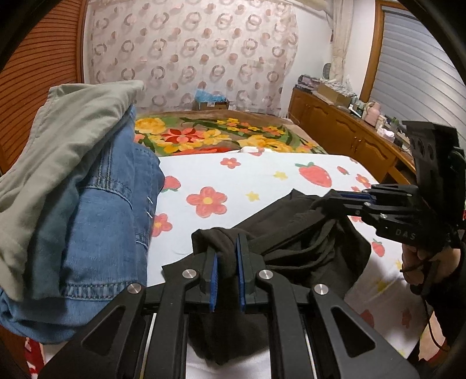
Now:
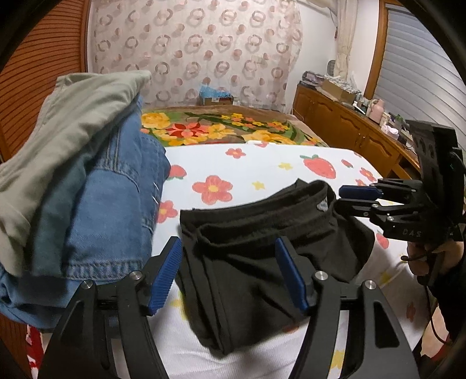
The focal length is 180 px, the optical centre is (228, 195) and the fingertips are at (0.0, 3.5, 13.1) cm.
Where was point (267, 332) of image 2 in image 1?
[262, 344]
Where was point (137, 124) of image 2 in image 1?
[129, 137]
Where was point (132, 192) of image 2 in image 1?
[125, 210]
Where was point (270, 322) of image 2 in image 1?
[264, 334]
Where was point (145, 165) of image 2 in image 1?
[138, 178]
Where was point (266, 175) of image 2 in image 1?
[260, 185]
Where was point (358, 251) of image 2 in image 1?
[353, 262]
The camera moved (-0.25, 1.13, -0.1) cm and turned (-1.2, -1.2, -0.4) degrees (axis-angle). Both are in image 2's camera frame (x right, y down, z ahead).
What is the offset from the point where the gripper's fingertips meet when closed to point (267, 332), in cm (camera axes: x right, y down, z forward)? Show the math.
In image 1: (262, 344)
Lens distortion: too large to triangulate
Estimated depth ~ 11.1 cm
Right of the camera ~ 3.1 cm
Down from the camera ~ 11.0 cm
Offset = (right, down, depth) - fingertips = (3.1, 11.0, 11.1) - (0.0, 3.5, 13.1) = (3.1, 7.5, -2.0) cm
If I closed now, would that point be between the fingertips? no
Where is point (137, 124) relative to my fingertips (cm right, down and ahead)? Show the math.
In image 1: (129, 137)
Lens distortion: too large to triangulate
Estimated depth ~ 16.4 cm
Right of the camera ~ -9.8 cm
Down from the camera ~ -7.7 cm
Offset = (right, down, depth) - fingertips = (-9.8, -7.7, 16.4) - (0.0, 3.5, 13.1) = (-9.8, -11.2, 3.3) cm
If I closed now, would that point be between the fingertips? no
